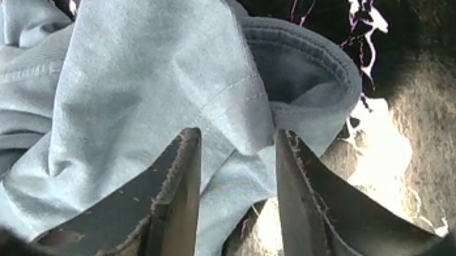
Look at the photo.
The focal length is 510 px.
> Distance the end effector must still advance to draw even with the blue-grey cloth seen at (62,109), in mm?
31
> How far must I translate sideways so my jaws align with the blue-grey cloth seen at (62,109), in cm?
6.6 to the left
